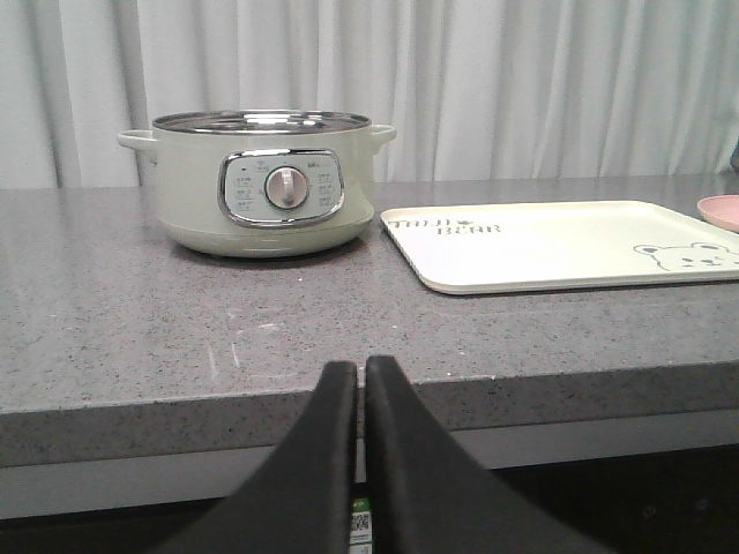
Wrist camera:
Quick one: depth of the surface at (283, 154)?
about 53.3 cm
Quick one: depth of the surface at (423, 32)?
about 92.9 cm
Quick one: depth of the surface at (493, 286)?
about 50.4 cm
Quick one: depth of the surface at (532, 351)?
about 41.6 cm
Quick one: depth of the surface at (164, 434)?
about 36.2 cm
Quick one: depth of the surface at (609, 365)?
about 39.8 cm
